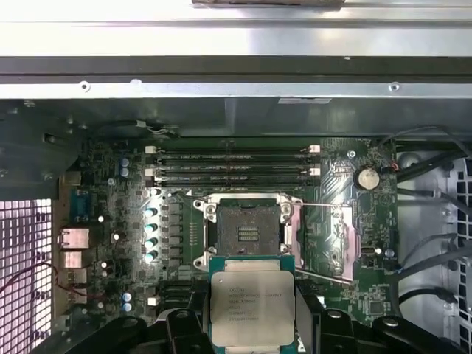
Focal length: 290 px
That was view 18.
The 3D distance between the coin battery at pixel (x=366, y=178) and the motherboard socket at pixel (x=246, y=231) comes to 12.3 centimeters.
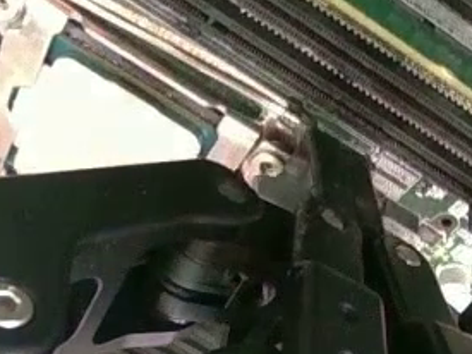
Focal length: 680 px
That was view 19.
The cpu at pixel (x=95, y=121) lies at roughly 16.5 centimeters from the camera.
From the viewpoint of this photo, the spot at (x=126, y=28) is 15.3 centimeters away.
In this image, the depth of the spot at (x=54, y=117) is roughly 16.8 centimeters.
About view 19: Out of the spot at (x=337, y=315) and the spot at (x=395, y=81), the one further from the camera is the spot at (x=395, y=81).
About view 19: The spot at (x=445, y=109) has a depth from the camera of 14.3 centimeters.
